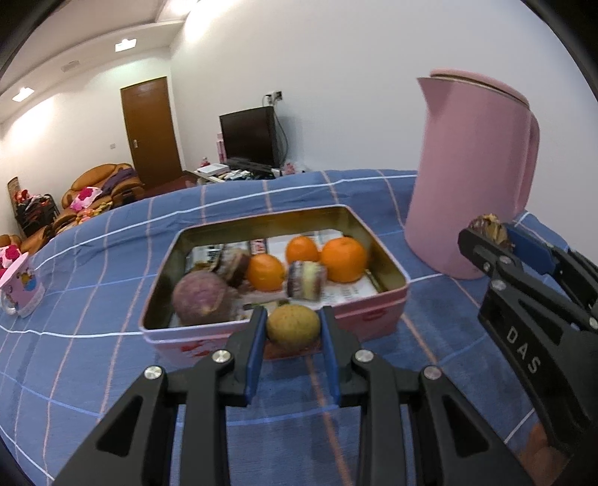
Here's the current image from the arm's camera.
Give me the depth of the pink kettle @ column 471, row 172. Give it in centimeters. 15.0 cm
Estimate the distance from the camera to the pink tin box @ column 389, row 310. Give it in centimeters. 14.7 cm
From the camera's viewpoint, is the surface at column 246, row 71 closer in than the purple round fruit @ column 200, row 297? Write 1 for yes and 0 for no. 0
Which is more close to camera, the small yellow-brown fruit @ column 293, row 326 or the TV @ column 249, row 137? the small yellow-brown fruit
